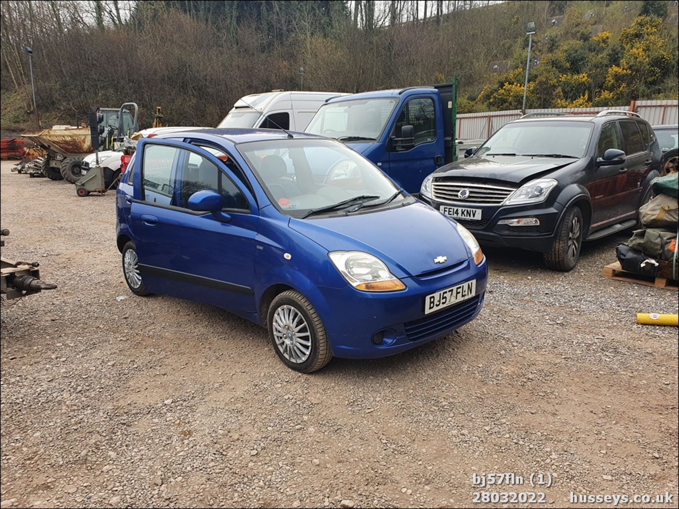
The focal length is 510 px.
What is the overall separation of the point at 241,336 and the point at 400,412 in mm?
1745

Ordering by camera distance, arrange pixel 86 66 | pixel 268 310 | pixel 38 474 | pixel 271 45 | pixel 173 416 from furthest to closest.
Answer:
pixel 271 45 → pixel 86 66 → pixel 268 310 → pixel 173 416 → pixel 38 474

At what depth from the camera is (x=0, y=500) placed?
2520 mm

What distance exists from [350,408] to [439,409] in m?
0.56

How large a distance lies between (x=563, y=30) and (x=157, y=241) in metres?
33.7

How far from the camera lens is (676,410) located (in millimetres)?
3096

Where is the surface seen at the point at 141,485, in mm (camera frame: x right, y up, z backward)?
(-1015, -1182, -2600)

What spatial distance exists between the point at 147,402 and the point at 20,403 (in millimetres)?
834

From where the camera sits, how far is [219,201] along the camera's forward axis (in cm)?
393

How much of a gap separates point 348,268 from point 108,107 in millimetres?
34881

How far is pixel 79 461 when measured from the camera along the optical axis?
2783mm

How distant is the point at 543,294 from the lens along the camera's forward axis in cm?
526

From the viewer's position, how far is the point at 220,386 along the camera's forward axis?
3.57 meters

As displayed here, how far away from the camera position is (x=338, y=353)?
11.4ft

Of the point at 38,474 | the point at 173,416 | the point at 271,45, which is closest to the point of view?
the point at 38,474

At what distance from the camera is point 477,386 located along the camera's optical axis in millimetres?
3492

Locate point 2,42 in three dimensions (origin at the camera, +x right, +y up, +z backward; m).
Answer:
(-21.21, 13.38, -31.97)

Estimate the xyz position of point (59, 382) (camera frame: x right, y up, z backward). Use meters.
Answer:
(-2.01, -0.92, -3.64)

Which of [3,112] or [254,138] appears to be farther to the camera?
[3,112]

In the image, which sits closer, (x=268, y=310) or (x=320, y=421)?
(x=320, y=421)

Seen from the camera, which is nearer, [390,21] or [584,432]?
[584,432]

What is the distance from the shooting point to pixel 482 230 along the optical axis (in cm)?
590

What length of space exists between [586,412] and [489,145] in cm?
502
